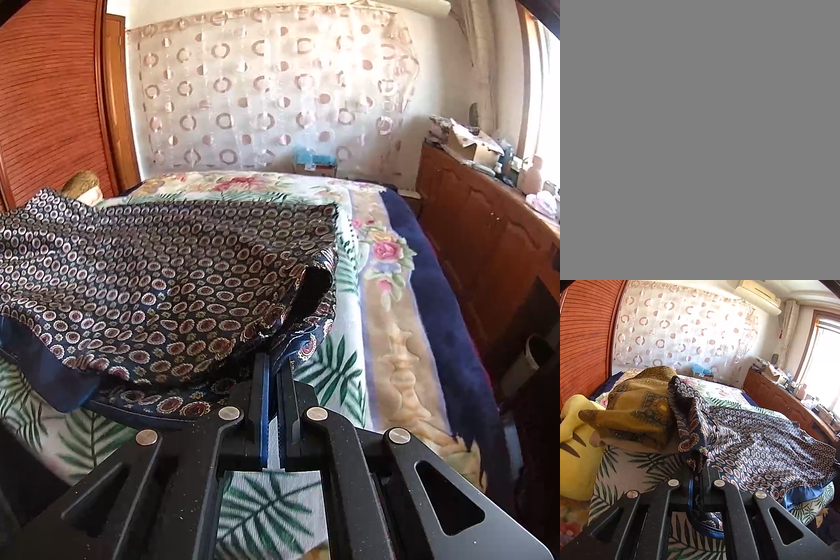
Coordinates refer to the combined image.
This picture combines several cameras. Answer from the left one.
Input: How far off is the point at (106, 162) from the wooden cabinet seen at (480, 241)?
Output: About 6.6 feet
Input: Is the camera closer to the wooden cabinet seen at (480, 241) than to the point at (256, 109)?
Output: Yes
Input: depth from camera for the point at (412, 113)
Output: About 5.0 feet
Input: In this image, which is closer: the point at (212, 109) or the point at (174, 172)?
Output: The point at (212, 109)
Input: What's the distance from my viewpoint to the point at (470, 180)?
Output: About 3.7 feet
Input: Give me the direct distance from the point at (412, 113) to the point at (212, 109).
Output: About 5.0 feet
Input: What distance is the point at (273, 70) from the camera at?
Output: About 5.0 feet
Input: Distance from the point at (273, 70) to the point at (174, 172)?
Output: About 4.0 feet
